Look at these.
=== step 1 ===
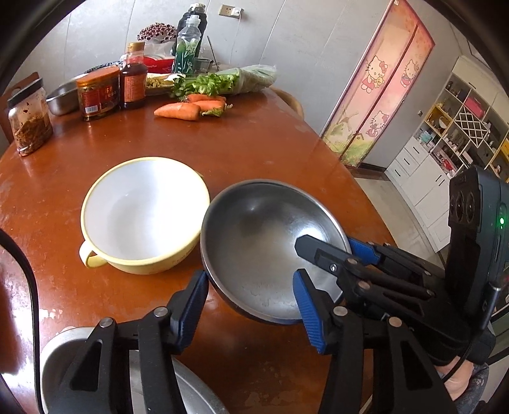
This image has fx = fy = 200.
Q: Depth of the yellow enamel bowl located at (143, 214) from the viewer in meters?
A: 0.175
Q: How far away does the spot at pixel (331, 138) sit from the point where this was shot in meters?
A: 1.631
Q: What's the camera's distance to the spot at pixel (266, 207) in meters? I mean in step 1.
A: 0.173
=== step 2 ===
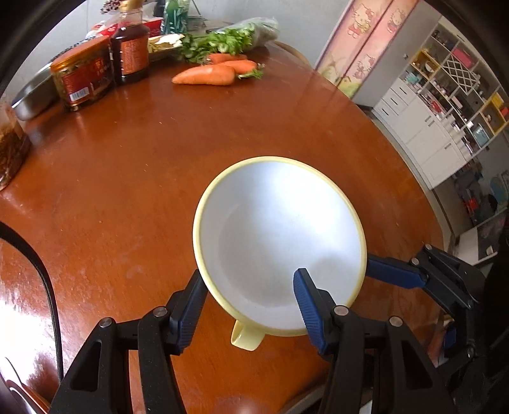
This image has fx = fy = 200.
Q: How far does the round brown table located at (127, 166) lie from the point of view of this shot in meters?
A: 0.150
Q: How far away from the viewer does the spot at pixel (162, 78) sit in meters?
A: 0.218
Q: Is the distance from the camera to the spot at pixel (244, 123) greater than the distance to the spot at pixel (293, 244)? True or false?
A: True
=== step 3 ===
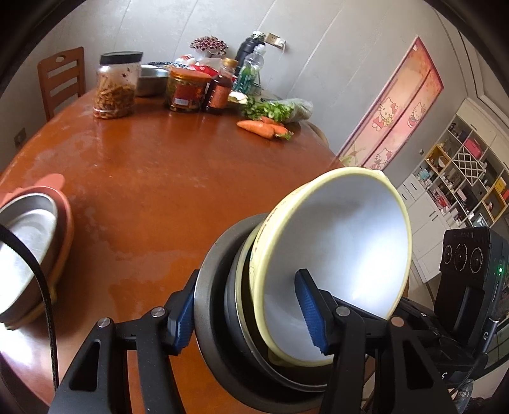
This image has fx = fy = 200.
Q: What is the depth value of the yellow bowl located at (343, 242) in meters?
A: 0.135
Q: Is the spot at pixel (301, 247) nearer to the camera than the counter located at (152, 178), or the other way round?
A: spot at pixel (301, 247)
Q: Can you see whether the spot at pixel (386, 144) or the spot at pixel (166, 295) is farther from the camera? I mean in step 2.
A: spot at pixel (386, 144)
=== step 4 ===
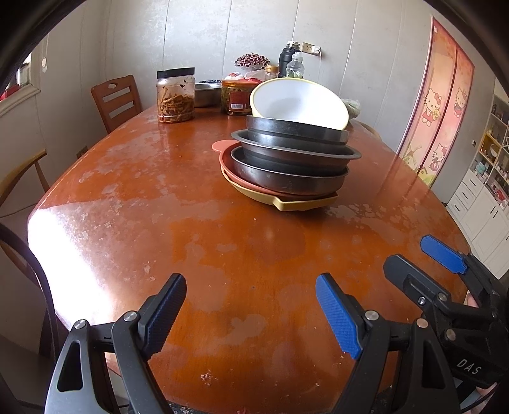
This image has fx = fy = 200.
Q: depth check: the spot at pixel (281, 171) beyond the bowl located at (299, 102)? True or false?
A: False
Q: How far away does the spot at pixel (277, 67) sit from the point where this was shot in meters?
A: 0.396
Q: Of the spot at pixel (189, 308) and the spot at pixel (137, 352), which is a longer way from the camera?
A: spot at pixel (189, 308)
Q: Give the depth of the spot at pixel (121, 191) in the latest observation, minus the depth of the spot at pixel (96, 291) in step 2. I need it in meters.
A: 0.104
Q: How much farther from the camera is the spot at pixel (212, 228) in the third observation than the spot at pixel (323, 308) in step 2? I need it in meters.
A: 0.138
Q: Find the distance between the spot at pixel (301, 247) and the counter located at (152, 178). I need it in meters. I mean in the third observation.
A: 0.201
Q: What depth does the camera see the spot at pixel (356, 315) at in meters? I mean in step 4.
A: 0.071
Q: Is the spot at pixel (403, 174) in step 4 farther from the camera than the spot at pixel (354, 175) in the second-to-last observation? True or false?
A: True
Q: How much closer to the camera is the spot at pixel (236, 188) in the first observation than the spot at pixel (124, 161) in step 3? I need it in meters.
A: 0.068
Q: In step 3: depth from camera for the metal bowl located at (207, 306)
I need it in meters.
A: 0.093
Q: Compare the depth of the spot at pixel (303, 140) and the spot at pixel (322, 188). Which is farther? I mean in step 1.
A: spot at pixel (303, 140)
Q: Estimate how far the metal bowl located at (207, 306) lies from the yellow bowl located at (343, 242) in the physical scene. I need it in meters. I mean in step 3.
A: 0.105
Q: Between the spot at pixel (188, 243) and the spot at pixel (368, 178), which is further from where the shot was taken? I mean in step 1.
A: spot at pixel (368, 178)
